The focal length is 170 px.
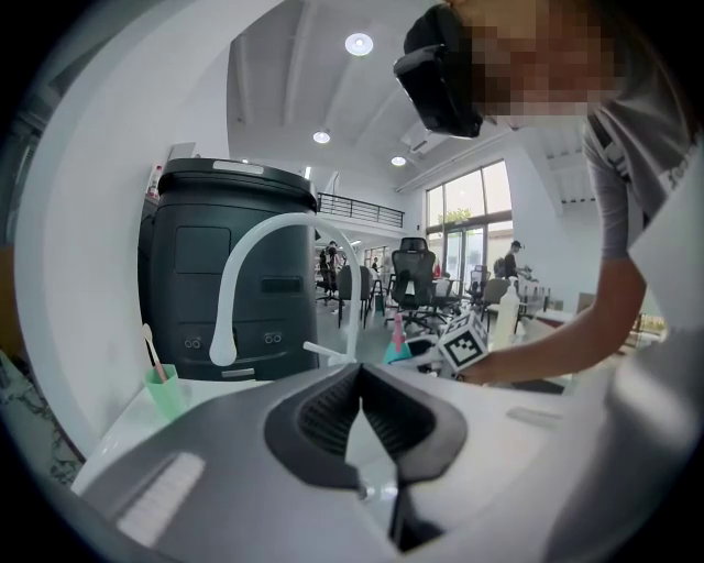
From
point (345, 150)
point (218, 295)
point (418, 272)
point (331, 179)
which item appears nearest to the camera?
point (218, 295)

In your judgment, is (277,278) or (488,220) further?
(488,220)

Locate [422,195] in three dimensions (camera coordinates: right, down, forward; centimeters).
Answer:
(275.5, -348.3, 598.4)

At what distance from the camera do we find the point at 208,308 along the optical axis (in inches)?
13.85

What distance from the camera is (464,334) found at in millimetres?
241

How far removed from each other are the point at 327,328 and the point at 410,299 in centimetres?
114.2

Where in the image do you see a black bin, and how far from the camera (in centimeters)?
[216, 272], 35.7 centimeters

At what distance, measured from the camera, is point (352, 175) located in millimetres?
5906

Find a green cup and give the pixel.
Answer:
(165, 393)

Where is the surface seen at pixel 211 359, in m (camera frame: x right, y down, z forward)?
(-0.149, 0.082, 0.131)

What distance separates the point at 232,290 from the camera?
0.471 feet

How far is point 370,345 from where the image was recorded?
1695mm

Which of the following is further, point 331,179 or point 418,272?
point 331,179

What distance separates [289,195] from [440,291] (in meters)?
2.54

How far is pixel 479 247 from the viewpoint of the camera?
4476 millimetres

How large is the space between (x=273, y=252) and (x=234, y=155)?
7.51 meters

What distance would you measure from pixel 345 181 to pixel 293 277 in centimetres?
673.4

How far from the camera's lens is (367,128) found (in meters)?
4.36

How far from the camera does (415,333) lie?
78.91 inches
